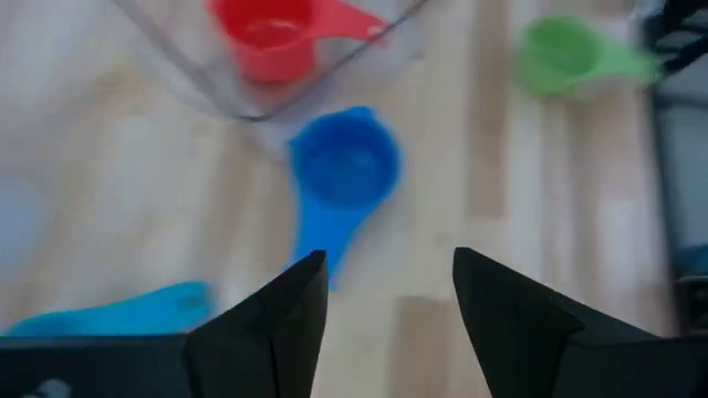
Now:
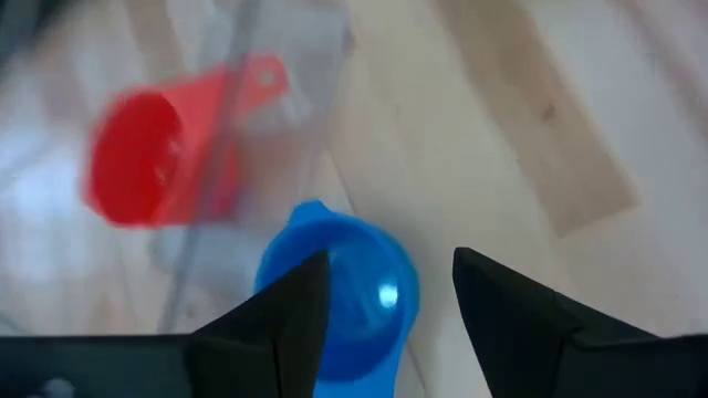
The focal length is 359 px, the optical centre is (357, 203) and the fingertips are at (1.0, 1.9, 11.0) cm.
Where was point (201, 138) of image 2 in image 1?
[328, 35]
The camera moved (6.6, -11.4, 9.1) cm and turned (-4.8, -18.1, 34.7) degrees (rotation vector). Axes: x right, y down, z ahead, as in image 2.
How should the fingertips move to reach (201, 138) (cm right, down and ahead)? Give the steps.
Match in image 1: (328, 35)
Lens distortion: small
With the camera's turn undone = (328, 35) rotated by (4.8, 18.1, -34.7) degrees = (334, 17)
Parallax in x = 334 − 201 = 133 px
Pixels from centre = 334 − 357 = -23 px
Depth = (focal length × move right − pixels from centre × move ahead) / parallax = (359 × 6.6 − (-23) × 9.1) / 133 = (2369.4 − (-209.3)) / 133 = 2578.7 / 133 = 19.4 cm
Right of the camera = (x − centre x) × depth / focal length = (201 − 357) × 19.4 / 359 = -8.4 cm
Down from the camera = (y − centre y) × depth / focal length = (138 − 203) × 19.4 / 359 = -3.5 cm
Offset = (right, down, depth) − fingertips = (-8.4, -3.5, 19.4) − (1.0, 1.9, 11.0) = (-9.4, -5.4, 8.4) cm
If I closed now, would that point be between the fingertips? no
